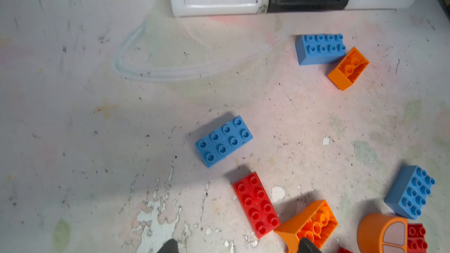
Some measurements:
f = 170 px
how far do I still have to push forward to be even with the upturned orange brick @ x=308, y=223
~3.0 in

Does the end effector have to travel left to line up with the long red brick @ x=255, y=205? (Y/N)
N

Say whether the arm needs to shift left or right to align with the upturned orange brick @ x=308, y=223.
right

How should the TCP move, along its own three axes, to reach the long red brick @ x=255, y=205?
0.8 in right, 2.3 in down, 3.3 in forward

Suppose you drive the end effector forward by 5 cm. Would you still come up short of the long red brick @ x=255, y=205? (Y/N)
Y

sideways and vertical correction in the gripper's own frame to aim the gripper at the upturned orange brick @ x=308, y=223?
3.2 in right, 3.1 in down

